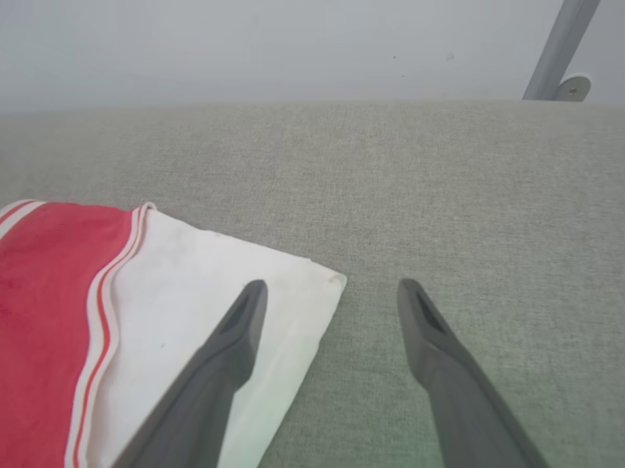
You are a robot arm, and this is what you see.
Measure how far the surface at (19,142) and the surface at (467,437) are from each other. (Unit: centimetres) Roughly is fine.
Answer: 41 centimetres
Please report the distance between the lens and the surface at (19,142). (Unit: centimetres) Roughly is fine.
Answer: 30 centimetres
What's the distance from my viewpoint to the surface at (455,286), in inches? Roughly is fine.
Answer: 7 inches
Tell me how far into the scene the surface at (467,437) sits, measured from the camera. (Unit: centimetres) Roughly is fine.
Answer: 6 centimetres
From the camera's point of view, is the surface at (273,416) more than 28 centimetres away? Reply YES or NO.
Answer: NO
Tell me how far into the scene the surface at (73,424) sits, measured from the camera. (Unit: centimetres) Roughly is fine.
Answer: 14 centimetres
